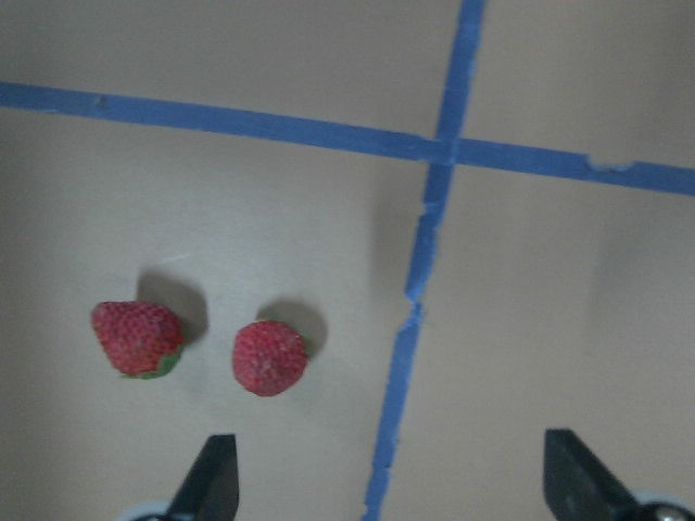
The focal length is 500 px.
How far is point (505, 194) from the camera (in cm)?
19.6
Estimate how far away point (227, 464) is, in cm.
13.5
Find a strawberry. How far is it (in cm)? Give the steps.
Pixel: (138, 333)
Opposite edges: (136, 302), (136, 377)
Size in the image = 377 − 302 = 75 px
Real size ≈ 3.0 cm
Depth = focal length × real size / size in the image = 500 × 3.0 / 75 = 20.0 cm
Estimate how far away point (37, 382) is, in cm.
24.0
